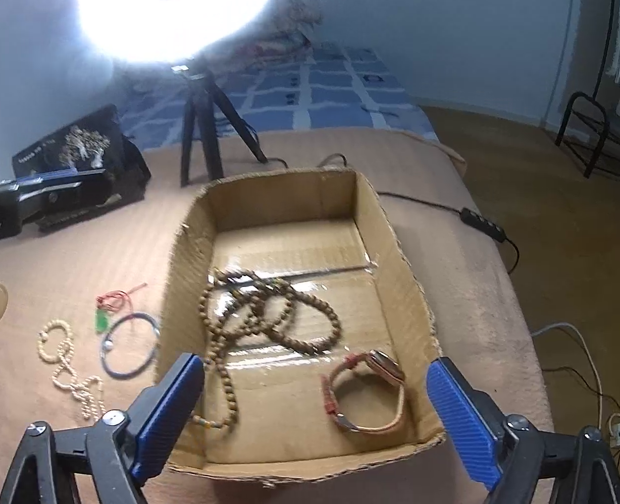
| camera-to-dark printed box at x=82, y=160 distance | 34 centimetres |
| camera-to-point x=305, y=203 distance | 32 centimetres |
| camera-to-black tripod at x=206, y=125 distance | 32 centimetres |
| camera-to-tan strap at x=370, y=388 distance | 21 centimetres |
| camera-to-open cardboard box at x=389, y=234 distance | 24 centimetres |
